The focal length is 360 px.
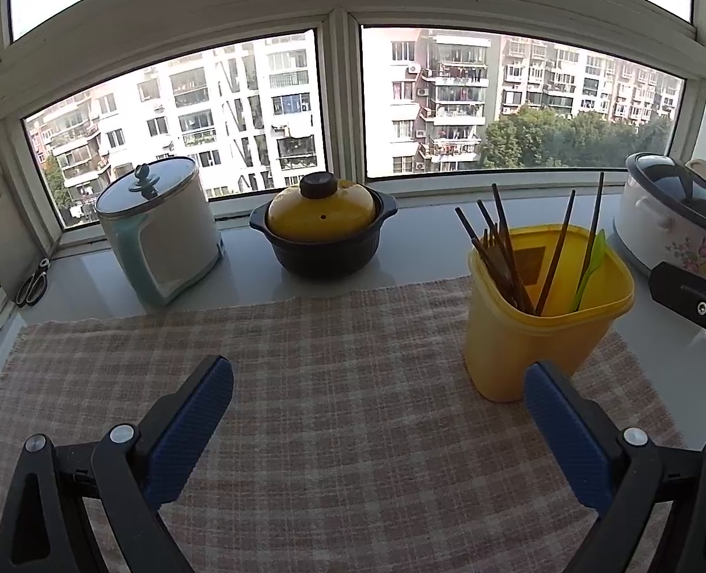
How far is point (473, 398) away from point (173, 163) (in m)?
0.507

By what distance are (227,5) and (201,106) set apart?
7.43 inches

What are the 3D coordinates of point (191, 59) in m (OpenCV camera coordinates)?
(-0.267, -0.355, 0.440)

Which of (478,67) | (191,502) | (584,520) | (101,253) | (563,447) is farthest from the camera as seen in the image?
(101,253)

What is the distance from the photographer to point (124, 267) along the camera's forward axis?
37.0cm

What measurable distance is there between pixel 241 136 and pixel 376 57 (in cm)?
26.2

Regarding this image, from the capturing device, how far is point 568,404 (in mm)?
72

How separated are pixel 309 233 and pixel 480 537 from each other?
0.369 m

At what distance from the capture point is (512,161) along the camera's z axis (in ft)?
2.077

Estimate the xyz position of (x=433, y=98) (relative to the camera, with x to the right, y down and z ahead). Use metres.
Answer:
(0.135, -0.321, 0.536)

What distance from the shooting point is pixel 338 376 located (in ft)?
1.196

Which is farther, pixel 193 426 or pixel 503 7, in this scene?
pixel 503 7

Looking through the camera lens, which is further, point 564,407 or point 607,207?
point 607,207

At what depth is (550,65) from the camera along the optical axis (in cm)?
48.9

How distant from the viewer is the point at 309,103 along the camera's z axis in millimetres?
525

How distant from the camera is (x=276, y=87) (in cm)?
49.7

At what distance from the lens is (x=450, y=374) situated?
1.160 ft

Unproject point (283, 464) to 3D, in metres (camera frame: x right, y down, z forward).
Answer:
(-0.065, 0.165, 0.295)

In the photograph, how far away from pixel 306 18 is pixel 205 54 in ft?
0.577

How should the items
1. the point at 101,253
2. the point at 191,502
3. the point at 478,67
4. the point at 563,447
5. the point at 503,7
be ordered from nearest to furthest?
the point at 563,447 → the point at 191,502 → the point at 503,7 → the point at 478,67 → the point at 101,253

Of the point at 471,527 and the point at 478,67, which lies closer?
the point at 471,527

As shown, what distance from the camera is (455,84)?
1.700ft

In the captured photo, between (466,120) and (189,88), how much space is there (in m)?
0.488
